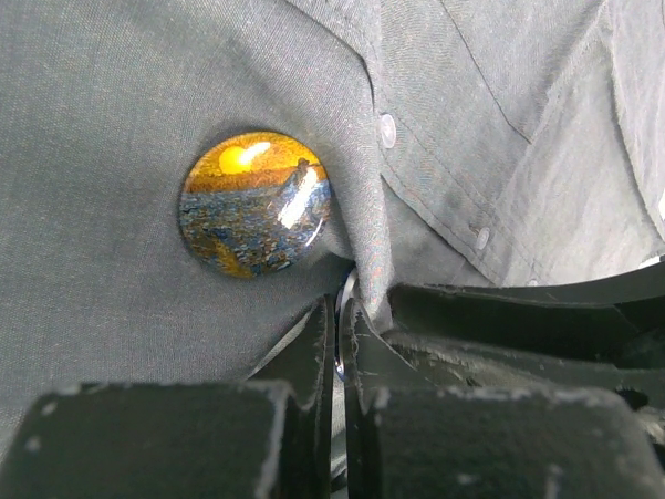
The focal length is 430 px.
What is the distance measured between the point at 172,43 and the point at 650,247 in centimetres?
48.6

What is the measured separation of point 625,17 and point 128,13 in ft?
0.94

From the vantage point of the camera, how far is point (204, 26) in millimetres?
94

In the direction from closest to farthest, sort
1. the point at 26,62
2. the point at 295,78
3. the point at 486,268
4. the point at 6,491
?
the point at 6,491, the point at 26,62, the point at 295,78, the point at 486,268

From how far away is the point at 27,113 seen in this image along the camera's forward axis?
0.273 ft

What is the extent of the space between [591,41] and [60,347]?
26.7cm

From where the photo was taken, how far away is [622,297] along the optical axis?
0.506 ft

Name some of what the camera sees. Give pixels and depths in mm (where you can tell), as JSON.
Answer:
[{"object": "brooch", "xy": [256, 204], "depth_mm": 111}, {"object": "thin shiny metal pin", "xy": [340, 366]}]

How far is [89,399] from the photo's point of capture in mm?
34

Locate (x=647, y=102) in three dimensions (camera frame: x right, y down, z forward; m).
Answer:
(0.238, -0.111, 0.318)

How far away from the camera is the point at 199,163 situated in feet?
0.34

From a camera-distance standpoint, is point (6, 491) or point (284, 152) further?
point (284, 152)

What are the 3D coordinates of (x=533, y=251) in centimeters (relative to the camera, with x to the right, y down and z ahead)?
(11.9, 0.1, 25.1)

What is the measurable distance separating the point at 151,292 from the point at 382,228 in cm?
6.9

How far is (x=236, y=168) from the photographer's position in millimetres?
108

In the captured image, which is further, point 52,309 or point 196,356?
point 196,356

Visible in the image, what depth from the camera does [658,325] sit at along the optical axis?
0.498 feet

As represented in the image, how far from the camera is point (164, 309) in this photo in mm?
112
